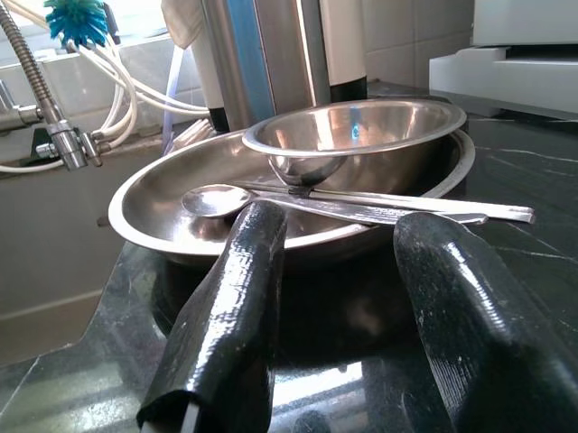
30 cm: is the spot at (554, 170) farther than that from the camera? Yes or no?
no
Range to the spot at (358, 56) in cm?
From the look of it, the spot at (358, 56) is 45.8 cm from the camera.
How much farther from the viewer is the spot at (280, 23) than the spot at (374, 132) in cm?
How much farther the spot at (280, 23) is than the spot at (374, 132) from the camera: 7.9 cm.
